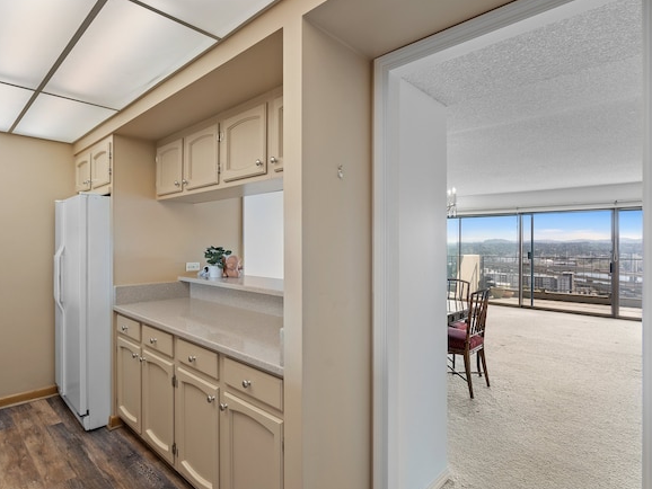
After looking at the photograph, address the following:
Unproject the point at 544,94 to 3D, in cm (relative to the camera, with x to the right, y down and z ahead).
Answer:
(140, -97, 242)

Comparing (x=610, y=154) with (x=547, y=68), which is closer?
(x=547, y=68)

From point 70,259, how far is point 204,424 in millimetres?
1783

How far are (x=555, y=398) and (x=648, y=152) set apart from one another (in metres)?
3.08

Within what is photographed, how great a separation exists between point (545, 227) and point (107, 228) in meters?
7.92

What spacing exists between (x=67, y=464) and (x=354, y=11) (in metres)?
2.89

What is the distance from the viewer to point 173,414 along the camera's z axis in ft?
6.84

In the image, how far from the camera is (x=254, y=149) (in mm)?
2044

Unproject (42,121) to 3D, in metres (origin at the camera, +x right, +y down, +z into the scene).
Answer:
(-2.10, -0.91, 2.73)

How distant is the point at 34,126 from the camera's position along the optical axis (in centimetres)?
285

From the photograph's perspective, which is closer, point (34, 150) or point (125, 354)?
point (125, 354)

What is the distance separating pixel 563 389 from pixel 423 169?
9.60ft

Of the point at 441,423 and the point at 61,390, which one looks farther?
the point at 61,390

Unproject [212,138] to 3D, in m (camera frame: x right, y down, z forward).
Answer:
(-0.72, -0.67, 2.35)

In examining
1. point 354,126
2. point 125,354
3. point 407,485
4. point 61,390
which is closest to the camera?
point 354,126

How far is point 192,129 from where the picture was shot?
254 cm

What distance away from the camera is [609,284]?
7200mm

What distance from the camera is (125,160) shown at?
2810mm

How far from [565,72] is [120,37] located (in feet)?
7.37

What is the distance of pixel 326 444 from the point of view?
4.80 feet

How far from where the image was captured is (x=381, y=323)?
5.44 ft

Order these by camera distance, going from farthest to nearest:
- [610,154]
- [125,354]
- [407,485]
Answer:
1. [610,154]
2. [125,354]
3. [407,485]

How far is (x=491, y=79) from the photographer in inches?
82.8
